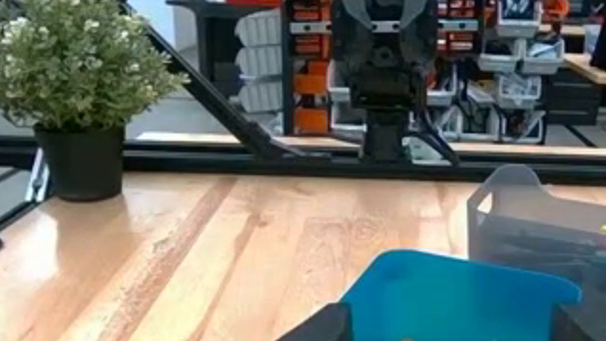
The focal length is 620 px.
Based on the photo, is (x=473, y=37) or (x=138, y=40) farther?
(x=473, y=37)

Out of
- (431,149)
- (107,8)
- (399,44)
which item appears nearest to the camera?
(399,44)

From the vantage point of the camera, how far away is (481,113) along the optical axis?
7.707 feet

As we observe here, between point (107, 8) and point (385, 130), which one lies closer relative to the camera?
point (107, 8)

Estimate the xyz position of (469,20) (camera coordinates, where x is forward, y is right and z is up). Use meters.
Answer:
(2.207, 0.609, 0.544)

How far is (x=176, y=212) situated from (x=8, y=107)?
0.177 meters

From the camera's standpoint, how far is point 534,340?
0.376 metres

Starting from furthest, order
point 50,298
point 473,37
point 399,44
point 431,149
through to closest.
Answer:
point 473,37
point 431,149
point 399,44
point 50,298

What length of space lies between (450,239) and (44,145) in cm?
41.7

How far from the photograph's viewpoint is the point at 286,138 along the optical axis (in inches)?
34.47

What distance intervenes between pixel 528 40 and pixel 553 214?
185.6cm

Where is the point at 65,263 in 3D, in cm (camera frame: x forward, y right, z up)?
(54.4, -19.6, -8.0)

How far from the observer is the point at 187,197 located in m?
0.693

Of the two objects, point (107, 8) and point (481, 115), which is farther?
point (481, 115)

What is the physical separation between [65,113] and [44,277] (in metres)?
0.167

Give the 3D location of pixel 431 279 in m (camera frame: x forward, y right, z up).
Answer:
(0.415, 0.090, -0.075)

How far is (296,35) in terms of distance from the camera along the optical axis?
9.153ft

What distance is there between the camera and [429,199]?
678 mm

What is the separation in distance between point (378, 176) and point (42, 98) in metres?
0.366

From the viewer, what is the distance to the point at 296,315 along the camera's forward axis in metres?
0.451

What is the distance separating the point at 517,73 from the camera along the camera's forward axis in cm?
218.7

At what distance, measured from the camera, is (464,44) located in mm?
2225

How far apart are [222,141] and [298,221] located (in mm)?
255
